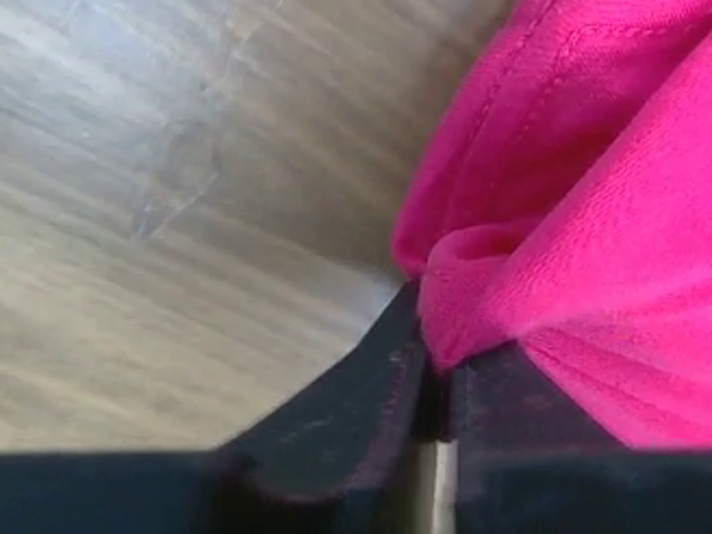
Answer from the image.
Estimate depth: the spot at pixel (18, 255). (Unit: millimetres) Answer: The camera is 158 mm from the spot at pixel (18, 255).
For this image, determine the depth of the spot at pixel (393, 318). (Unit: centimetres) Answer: The camera is 12.4 cm from the spot at pixel (393, 318).
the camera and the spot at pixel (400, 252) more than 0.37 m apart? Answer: no
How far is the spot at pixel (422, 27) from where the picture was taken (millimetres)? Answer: It's 140 mm away.
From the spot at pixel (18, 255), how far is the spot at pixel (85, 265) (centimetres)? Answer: Straight line: 1.1 cm.
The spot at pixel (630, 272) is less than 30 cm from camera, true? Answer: yes
